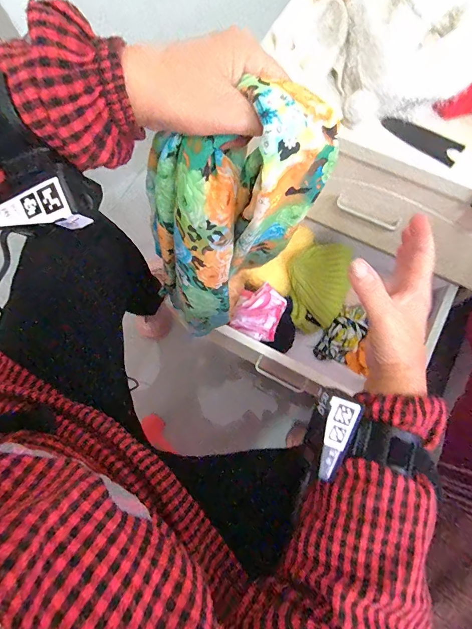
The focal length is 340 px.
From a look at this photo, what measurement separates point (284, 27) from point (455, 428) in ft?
2.048

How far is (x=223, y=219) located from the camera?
0.897 feet

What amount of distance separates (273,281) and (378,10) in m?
0.401

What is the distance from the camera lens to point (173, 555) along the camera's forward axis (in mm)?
203

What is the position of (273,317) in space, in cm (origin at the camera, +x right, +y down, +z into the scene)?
(6.6, 0.5, 58.6)

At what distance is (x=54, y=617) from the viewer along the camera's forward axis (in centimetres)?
14.8

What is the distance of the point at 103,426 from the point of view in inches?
13.79

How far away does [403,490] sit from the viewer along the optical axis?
0.826 ft

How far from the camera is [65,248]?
45.0 centimetres

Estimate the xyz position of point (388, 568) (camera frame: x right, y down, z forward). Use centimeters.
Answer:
(10.7, 17.9, 23.8)

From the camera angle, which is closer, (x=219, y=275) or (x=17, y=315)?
(x=219, y=275)

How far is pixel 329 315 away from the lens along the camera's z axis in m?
0.656

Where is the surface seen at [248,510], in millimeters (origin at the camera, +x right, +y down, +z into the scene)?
(14, 219, 376)

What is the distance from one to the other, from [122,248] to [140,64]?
0.359 m

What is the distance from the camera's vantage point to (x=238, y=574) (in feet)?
1.064

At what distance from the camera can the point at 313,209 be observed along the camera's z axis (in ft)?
1.848

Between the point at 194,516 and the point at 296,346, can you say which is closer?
the point at 194,516

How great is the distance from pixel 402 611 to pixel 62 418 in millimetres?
336

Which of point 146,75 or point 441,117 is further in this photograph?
point 441,117

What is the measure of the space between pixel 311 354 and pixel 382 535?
17.17 inches

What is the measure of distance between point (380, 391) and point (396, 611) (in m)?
0.150

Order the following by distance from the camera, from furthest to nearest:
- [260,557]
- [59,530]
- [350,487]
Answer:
[260,557] → [350,487] → [59,530]

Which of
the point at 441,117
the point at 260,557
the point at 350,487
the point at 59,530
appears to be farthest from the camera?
the point at 441,117
